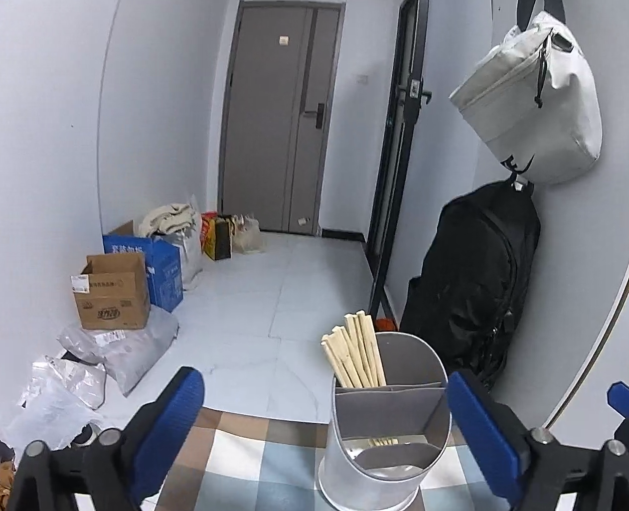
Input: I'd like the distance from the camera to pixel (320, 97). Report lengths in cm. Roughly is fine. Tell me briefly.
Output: In camera coordinates, pixel (320, 97) has a depth of 216 centimetres.
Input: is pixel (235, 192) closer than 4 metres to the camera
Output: Yes.
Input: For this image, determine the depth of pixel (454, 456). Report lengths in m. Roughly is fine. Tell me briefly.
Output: From the viewpoint of this photo, pixel (454, 456) is 0.31 metres away.
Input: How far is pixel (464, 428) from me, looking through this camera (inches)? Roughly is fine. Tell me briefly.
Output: The range from the camera to pixel (464, 428) is 3 inches.
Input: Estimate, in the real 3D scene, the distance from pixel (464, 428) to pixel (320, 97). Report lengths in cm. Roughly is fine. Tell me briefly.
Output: Going straight from pixel (464, 428) to pixel (320, 97) covers 244 centimetres.
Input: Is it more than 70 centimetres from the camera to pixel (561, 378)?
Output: No.
